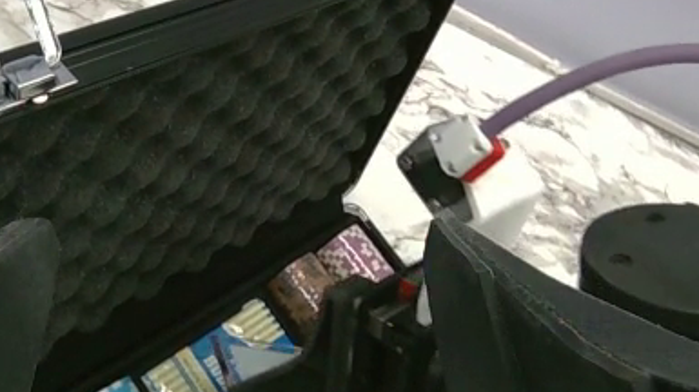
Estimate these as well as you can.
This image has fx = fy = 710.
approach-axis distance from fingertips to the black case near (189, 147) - 5.1 in.
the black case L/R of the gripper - Left.
